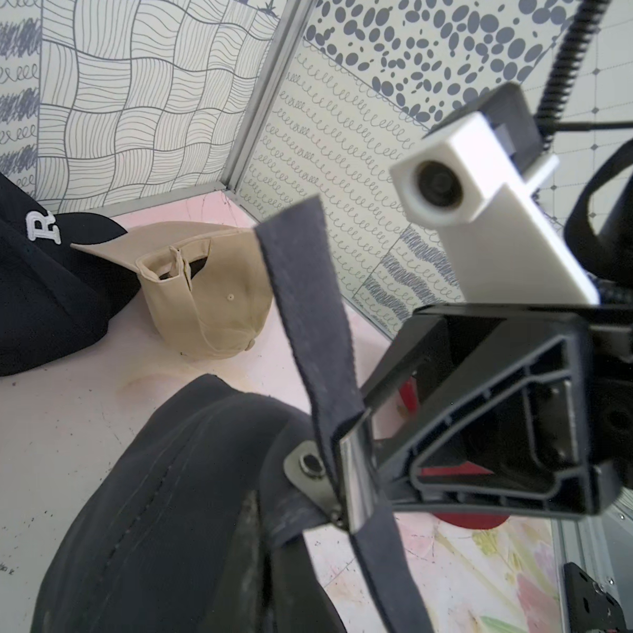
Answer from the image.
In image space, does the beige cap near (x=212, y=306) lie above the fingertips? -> Yes.
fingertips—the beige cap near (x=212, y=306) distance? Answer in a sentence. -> From the end effector fingertips to the beige cap near (x=212, y=306) it is 0.352 metres.
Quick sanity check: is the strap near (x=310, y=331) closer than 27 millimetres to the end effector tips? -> No
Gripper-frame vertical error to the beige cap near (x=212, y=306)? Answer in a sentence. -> In the end effector's frame, the vertical correction needed to align with the beige cap near (x=212, y=306) is 0.108 metres down.
